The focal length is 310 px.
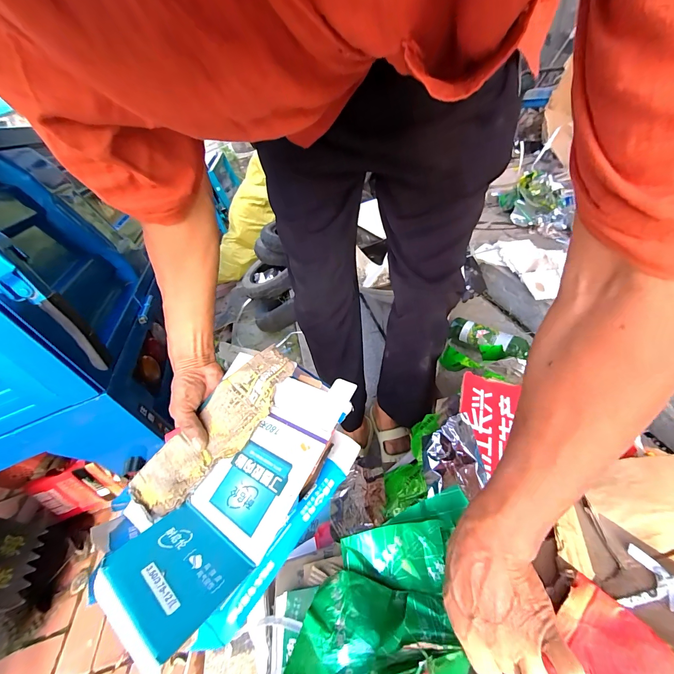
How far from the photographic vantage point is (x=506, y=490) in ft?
0.73

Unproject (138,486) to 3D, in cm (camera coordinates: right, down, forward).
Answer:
(-21.2, 16.0, 33.1)

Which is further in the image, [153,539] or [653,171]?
[153,539]

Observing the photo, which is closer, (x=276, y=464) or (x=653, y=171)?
(x=653, y=171)

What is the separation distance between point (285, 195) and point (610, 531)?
1.903ft

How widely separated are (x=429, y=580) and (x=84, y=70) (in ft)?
1.58

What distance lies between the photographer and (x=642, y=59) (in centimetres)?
10.3

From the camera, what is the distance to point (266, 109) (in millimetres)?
219

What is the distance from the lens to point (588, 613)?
0.27 m

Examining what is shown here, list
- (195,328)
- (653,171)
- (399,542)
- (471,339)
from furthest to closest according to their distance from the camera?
(471,339)
(195,328)
(399,542)
(653,171)

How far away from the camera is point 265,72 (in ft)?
0.66

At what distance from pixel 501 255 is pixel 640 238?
2.788ft

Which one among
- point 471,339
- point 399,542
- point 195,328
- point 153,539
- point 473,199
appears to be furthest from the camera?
point 471,339

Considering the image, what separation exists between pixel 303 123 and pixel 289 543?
0.39m

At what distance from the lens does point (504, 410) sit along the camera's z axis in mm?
459

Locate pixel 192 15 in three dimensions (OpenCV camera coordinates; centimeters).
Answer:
(-7.5, -16.6, 16.1)

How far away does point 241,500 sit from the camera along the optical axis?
290mm

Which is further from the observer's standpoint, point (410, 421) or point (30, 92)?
point (410, 421)

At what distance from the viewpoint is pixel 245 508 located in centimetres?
28.3

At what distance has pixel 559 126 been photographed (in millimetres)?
1414

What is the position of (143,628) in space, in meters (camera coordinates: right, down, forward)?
(-0.132, 0.199, 0.211)

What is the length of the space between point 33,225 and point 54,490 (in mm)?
812

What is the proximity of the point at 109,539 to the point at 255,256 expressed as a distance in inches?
58.67
